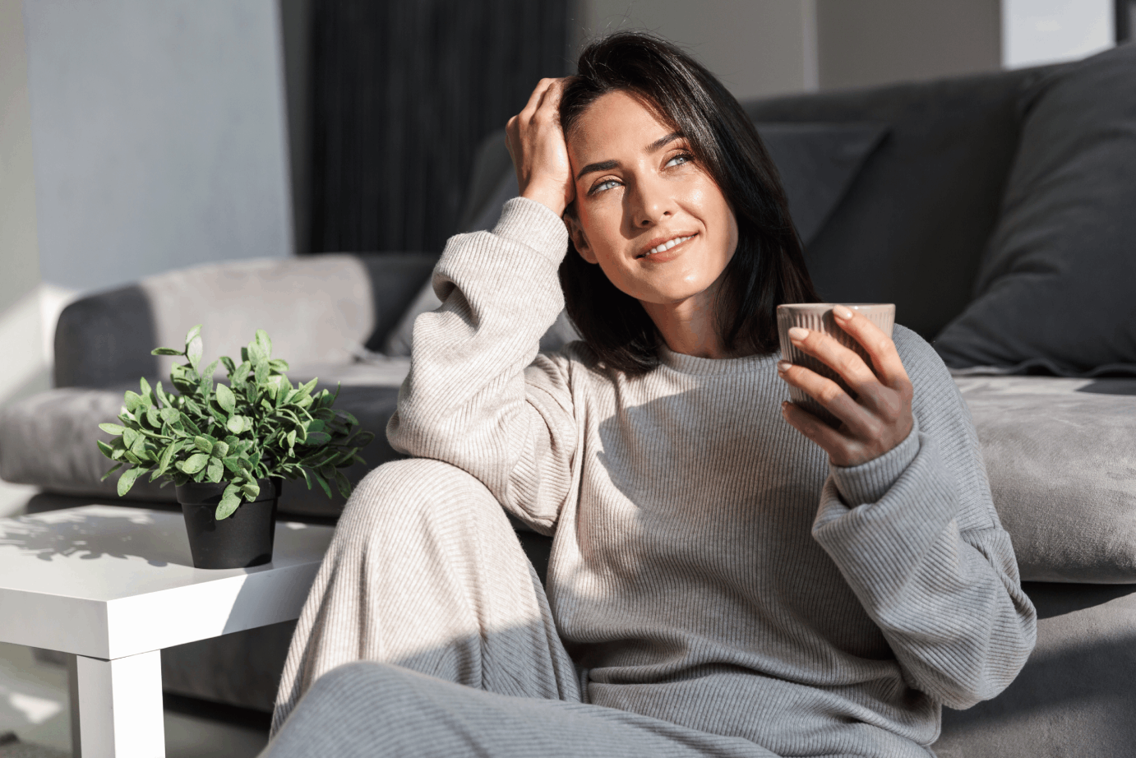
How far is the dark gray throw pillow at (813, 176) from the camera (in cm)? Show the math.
Endpoints: (756, 126), (887, 126)
True span ~ 23.3 cm
Span in the image = 887 - 756 = 131 px
Focal length ~ 1040 px
Depth = focal length * true span / span in the image = 1040 * 23.3 / 131 = 185.0 cm
